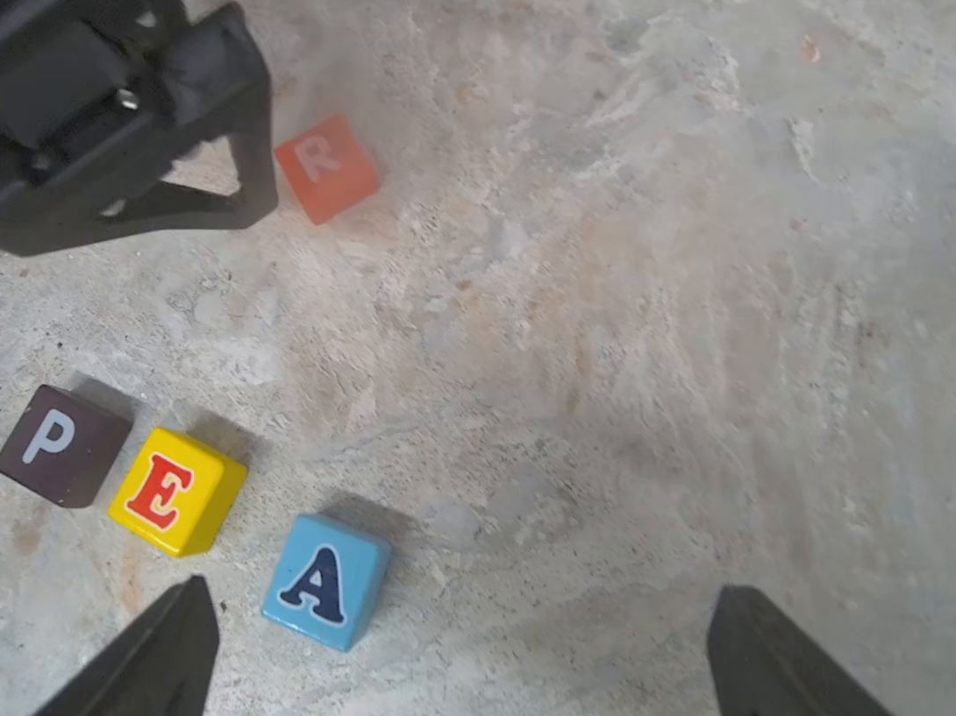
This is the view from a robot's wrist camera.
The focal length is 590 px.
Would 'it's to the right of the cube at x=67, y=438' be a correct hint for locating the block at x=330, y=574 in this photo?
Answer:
Yes
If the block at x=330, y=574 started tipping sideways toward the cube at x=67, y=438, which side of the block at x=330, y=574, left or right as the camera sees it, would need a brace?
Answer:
Left
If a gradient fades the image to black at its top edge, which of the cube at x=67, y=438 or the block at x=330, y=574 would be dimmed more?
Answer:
The cube
